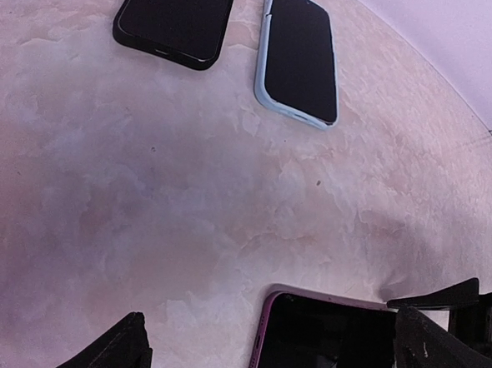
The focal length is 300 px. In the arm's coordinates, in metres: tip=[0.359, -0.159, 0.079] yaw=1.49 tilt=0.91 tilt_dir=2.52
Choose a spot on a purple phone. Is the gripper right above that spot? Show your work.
Purple phone: pixel (315, 338)
Going straight down, the gripper lands at: (199, 307)
Offset right in the picture ~ 0.080 m
Offset up in the picture ~ -0.029 m
Picture right, in the arm's axes = (cos(yaw), sin(yaw)) = (cos(1.49), sin(1.49)) = (0.081, 0.997)
Picture up, in the arm's axes = (-sin(yaw), cos(yaw)) = (-0.997, 0.081)
Move = offset right * picture right + offset up * picture up = 0.080 * (0.081, 0.997) + (-0.029) * (-0.997, 0.081) = (0.035, 0.077) m
Target = tip + move = (0.359, -0.159) + (0.035, 0.077) = (0.394, -0.082) m
Distance to move = sqrt(0.035**2 + 0.077**2) = 0.085 m
Lined up (within 0.02 m)? 0.085 >= 0.02, so no
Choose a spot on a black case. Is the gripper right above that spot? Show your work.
Black case: pixel (123, 37)
Going straight down, the gripper lands at: (199, 307)
Offset right in the picture ~ -0.066 m
Offset up in the picture ~ 0.154 m
Picture right, in the arm's axes = (cos(yaw), sin(yaw)) = (cos(1.49), sin(1.49)) = (0.081, 0.997)
Picture up, in the arm's axes = (-sin(yaw), cos(yaw)) = (-0.997, 0.081)
Move = offset right * picture right + offset up * picture up = -0.066 * (0.081, 0.997) + 0.154 * (-0.997, 0.081) = (-0.159, -0.053) m
Target = tip + move = (0.359, -0.159) + (-0.159, -0.053) = (0.200, -0.212) m
Distance to move = sqrt((-0.159)**2 + (-0.053)**2) = 0.168 m
Lined up (within 0.02 m)? 0.168 >= 0.02, so no
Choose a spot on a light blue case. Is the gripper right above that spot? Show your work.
Light blue case: pixel (260, 92)
Going straight down, the gripper lands at: (199, 307)
Offset right in the picture ~ 0.035 m
Offset up in the picture ~ 0.141 m
Picture right, in the arm's axes = (cos(yaw), sin(yaw)) = (cos(1.49), sin(1.49)) = (0.081, 0.997)
Picture up, in the arm's axes = (-sin(yaw), cos(yaw)) = (-0.997, 0.081)
Move = offset right * picture right + offset up * picture up = 0.035 * (0.081, 0.997) + 0.141 * (-0.997, 0.081) = (-0.138, 0.046) m
Target = tip + move = (0.359, -0.159) + (-0.138, 0.046) = (0.221, -0.113) m
Distance to move = sqrt((-0.138)**2 + 0.046**2) = 0.145 m
Lined up (within 0.02 m)? 0.145 >= 0.02, so no
